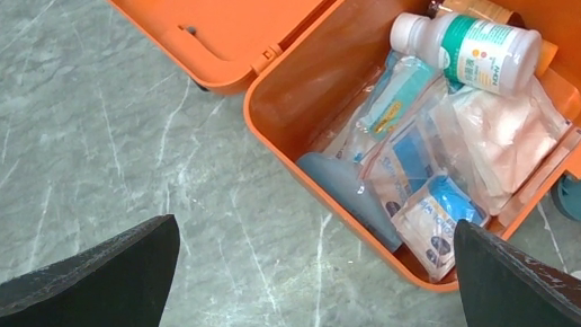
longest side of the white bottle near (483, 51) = 10.2 cm.
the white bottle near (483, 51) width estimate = 4.2 cm.
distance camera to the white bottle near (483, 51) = 31.2 cm.
